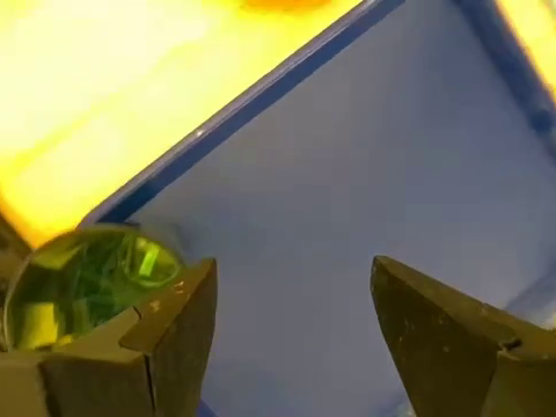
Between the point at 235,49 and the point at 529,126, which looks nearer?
the point at 235,49

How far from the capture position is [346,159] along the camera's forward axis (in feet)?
1.219

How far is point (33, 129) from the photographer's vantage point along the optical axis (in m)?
0.312

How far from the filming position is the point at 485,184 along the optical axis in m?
0.402

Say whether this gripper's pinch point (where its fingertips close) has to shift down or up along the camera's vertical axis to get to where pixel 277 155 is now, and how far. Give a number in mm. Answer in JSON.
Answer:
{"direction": "up", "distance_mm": 70}

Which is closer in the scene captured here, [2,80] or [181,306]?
[181,306]

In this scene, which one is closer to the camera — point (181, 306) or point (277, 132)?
point (181, 306)

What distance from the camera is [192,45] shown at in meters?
0.333

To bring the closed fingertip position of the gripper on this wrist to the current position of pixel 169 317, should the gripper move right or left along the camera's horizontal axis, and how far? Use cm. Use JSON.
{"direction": "left", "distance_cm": 2.5}

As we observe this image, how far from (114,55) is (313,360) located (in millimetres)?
349

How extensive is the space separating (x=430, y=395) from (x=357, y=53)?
0.342 meters

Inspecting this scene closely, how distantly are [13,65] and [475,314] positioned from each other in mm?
377

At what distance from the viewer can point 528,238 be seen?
0.418 meters

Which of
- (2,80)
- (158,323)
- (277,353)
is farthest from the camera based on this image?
(277,353)

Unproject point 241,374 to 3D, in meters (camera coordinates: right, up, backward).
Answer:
(-0.037, -0.167, -0.373)

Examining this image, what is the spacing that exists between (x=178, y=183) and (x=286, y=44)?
0.535 feet

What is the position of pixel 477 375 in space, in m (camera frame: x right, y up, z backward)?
(0.033, -0.028, -0.063)

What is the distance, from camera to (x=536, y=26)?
1.285 feet

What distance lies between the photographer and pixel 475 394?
6.4cm

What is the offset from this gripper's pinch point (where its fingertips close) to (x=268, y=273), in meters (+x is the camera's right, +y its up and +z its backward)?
(-0.015, -0.044, -0.258)

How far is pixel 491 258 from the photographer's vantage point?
0.414 metres

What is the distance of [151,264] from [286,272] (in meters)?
0.130

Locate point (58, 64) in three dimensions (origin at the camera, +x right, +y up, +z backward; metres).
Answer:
(-0.189, 0.124, -0.312)

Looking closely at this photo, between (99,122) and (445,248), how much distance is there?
36.3cm

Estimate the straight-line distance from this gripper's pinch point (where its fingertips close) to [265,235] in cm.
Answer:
25.5

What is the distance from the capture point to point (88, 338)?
0.061 meters

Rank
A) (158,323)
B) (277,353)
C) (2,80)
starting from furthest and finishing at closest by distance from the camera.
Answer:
(277,353), (2,80), (158,323)
